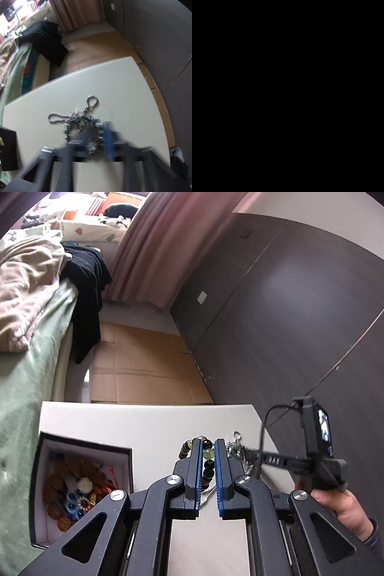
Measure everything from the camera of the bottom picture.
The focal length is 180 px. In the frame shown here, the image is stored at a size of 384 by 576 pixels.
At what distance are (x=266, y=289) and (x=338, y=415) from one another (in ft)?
2.30

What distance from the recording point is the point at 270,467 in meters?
0.32

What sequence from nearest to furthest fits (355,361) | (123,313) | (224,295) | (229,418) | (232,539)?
(232,539) → (229,418) → (355,361) → (224,295) → (123,313)

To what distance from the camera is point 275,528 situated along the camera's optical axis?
1.66 inches

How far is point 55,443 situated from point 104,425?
0.09m

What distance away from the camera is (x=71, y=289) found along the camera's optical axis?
45.3cm

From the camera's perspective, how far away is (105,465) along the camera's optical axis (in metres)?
0.18

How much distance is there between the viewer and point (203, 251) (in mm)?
1242

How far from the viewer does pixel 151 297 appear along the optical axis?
1.48 metres

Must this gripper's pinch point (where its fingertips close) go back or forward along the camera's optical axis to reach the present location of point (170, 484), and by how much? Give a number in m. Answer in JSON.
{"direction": "back", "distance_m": 0.054}

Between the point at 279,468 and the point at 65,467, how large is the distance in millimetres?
381

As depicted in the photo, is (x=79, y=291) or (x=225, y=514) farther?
(x=79, y=291)

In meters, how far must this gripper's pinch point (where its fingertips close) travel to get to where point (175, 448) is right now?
0.15

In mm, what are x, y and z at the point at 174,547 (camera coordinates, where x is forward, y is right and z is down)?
(156, -28, 198)

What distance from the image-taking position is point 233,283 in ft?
3.30

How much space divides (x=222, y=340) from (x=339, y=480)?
3.285 feet

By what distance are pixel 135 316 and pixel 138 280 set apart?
0.32 m

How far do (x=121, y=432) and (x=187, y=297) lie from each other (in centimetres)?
146.3

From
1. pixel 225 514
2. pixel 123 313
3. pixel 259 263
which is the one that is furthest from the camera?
pixel 123 313

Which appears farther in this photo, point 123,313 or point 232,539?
point 123,313

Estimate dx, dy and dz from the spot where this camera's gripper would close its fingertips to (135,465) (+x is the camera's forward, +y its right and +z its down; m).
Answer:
(0.091, -0.088, 0.063)

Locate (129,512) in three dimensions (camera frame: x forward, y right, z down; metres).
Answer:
(0.060, -0.028, 0.054)

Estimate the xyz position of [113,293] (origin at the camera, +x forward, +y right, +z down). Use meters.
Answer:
(1.272, -0.655, -0.758)

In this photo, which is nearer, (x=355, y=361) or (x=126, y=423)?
(x=126, y=423)

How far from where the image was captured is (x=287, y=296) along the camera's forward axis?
70.4 centimetres

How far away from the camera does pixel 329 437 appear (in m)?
0.19

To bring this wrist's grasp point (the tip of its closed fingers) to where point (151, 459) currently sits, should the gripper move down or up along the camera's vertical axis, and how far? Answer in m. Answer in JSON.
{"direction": "down", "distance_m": 0.060}
